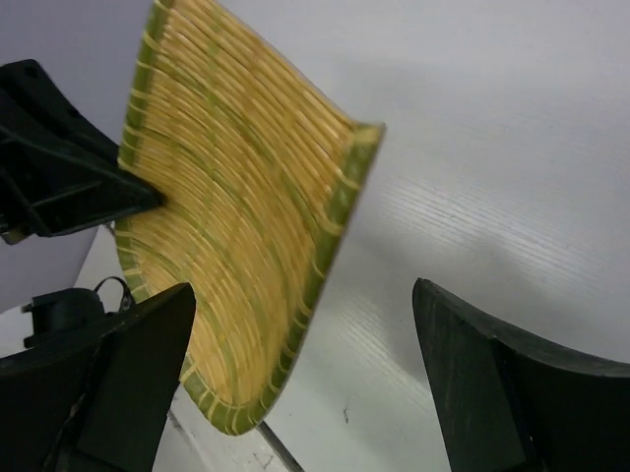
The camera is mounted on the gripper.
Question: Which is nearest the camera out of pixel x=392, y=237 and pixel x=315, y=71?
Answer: Pixel x=392, y=237

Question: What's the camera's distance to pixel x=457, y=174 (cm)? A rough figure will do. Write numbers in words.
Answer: Thirty-three centimetres

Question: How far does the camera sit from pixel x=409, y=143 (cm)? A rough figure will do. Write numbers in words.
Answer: Thirty-six centimetres

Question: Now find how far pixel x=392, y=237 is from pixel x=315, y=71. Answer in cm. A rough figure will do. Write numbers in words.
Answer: Twenty-three centimetres

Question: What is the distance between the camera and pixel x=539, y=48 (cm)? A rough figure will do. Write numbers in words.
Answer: Thirty centimetres

